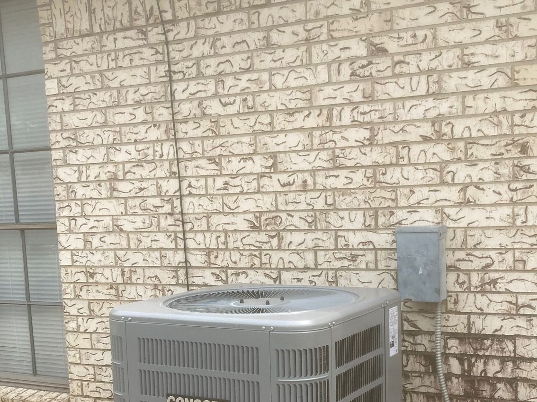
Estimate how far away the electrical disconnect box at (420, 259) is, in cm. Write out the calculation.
Edge pixels: (420, 226), (422, 301)
True span ≈ 34.1 cm
Span in pixels = √((422 − 420)² + (301 − 226)²) = 75 px
Focal length ≈ 770 px
Depth = focal length × true span / span in pixels = 770 × 34.1 / 75 = 350.1 cm
